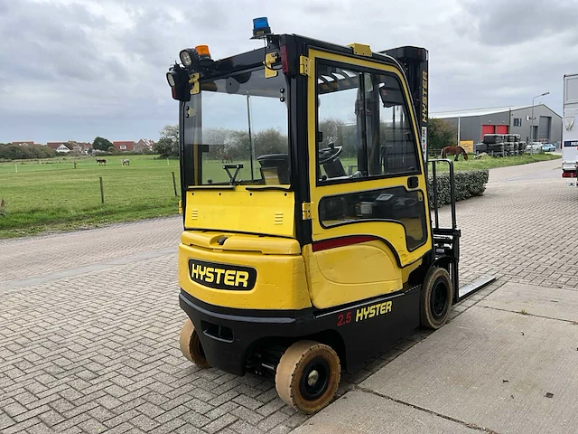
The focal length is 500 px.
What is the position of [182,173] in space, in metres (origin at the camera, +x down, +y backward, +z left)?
(-0.37, -4.24, 0.91)

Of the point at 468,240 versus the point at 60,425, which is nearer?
the point at 60,425

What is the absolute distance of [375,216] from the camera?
3.83m

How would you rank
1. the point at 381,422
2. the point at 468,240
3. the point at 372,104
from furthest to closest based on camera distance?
the point at 468,240, the point at 372,104, the point at 381,422

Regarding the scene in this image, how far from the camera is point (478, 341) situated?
14.7ft

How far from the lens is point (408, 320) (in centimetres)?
434

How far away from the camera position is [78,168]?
49.8 m

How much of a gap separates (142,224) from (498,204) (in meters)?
10.3

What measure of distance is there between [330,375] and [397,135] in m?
2.00

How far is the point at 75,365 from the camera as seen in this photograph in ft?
14.6

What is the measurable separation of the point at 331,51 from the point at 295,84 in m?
0.43

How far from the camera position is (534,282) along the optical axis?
20.9 feet

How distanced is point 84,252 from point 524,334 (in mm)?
8381

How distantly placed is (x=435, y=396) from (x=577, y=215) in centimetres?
1001

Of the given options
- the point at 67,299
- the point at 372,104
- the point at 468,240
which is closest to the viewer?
the point at 372,104

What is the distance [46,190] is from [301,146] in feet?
81.4

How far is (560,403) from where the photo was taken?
3369 mm

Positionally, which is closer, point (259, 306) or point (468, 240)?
point (259, 306)

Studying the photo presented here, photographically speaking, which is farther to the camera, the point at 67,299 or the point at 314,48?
the point at 67,299

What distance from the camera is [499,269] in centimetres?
711

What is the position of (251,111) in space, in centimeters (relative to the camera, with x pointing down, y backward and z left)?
(-80, -380, 29)

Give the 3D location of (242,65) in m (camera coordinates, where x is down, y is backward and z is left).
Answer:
(-1.12, -3.67, 0.34)

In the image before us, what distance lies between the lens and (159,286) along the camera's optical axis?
709cm
